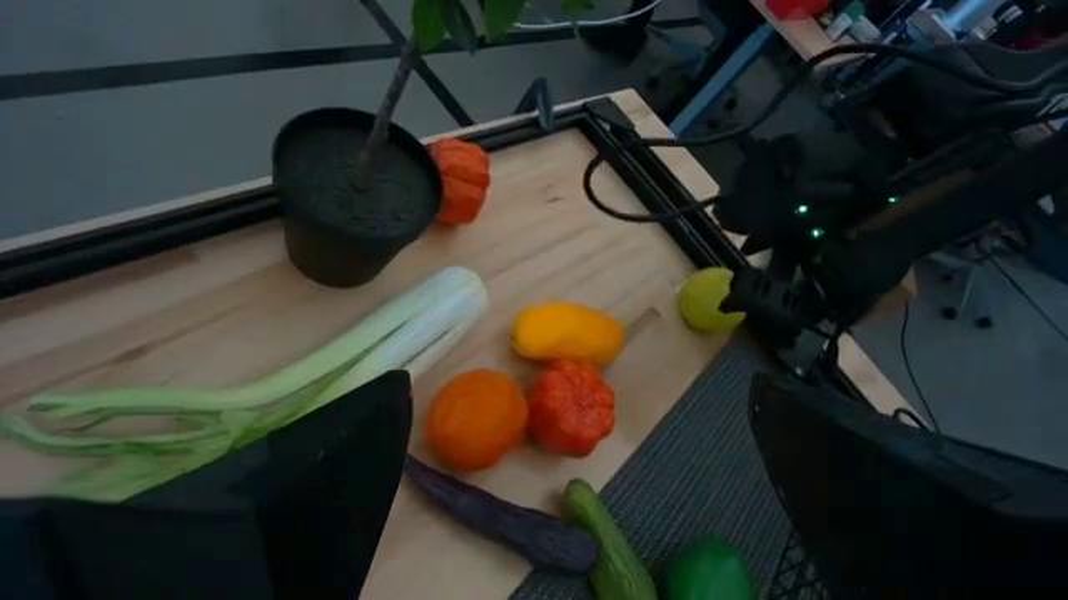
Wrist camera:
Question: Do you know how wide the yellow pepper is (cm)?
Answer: About 4.9 cm

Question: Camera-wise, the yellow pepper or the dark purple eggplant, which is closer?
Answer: The dark purple eggplant

